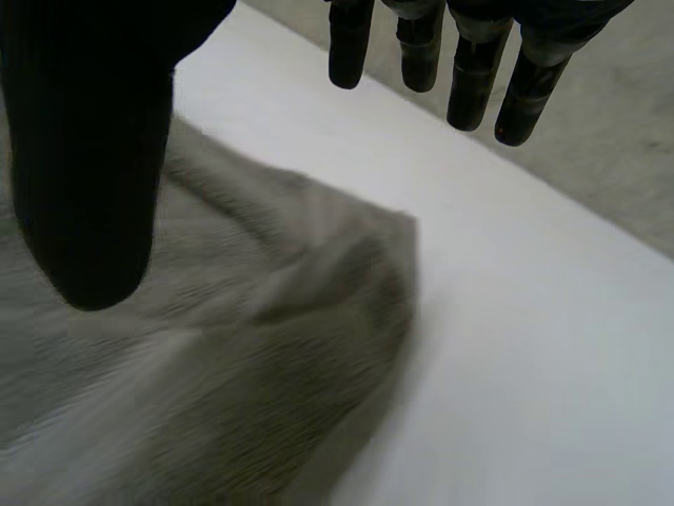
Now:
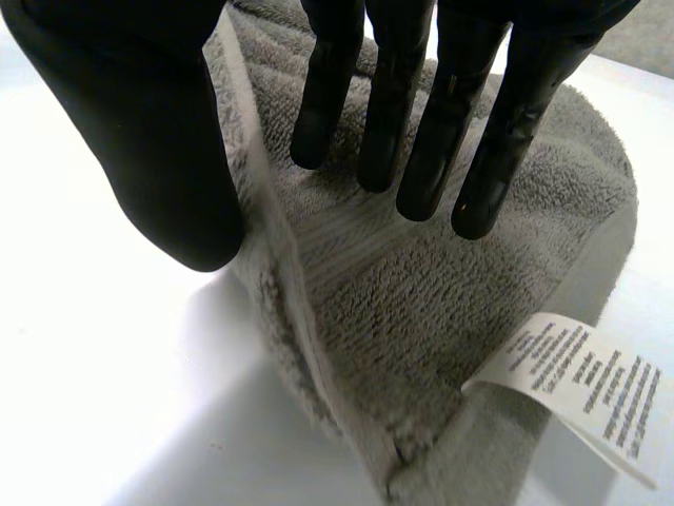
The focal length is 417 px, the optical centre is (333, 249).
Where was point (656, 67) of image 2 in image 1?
[532, 169]
